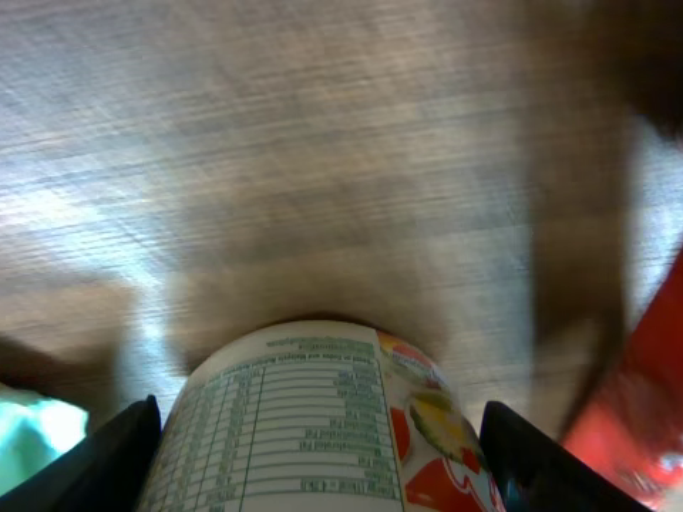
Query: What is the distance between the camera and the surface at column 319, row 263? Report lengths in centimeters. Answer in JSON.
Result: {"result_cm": 9.0}
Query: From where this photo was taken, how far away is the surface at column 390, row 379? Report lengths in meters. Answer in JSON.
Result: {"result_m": 0.083}
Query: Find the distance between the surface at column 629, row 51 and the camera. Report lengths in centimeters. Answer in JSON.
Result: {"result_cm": 7.5}
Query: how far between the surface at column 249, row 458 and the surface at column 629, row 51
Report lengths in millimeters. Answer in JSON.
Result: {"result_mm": 86}
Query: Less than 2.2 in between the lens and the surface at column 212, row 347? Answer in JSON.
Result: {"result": false}
